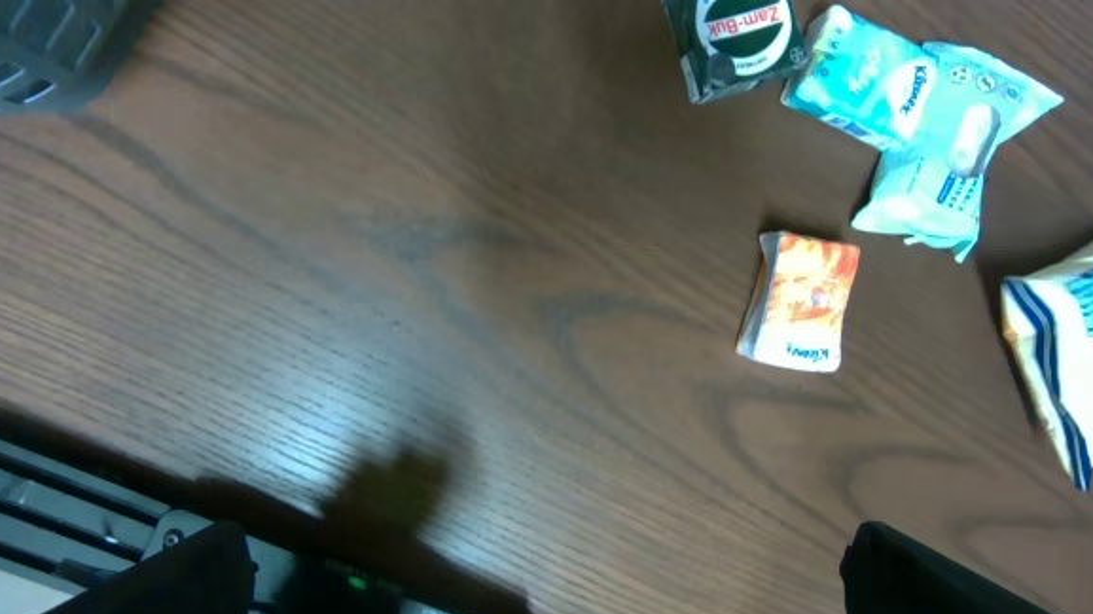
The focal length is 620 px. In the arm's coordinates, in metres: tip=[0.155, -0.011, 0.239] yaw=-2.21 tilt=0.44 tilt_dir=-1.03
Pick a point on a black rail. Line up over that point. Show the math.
Black rail: at (46, 503)
Going straight down, the gripper lands at: (462, 378)
Error right in the image ≈ -0.204 m
Error up in the image ≈ -0.057 m
Image right, in the arm's axes = (cos(yaw), sin(yaw)) = (cos(-2.21), sin(-2.21)) = (-0.597, -0.803)
Image up, in the arm's axes = (-sin(yaw), cos(yaw)) = (0.803, -0.597)
Move = error right · image right + error up · image up = -0.204 · (-0.597, -0.803) + (-0.057) · (0.803, -0.597) = (0.076, 0.198) m
New position = tip + move = (0.155, -0.011) + (0.076, 0.198) = (0.231, 0.187) m
Length of the move = √(0.076² + 0.198²) = 0.212 m
Lined up before the move (within 0.02 m)? 0.212 ≥ 0.02, so no
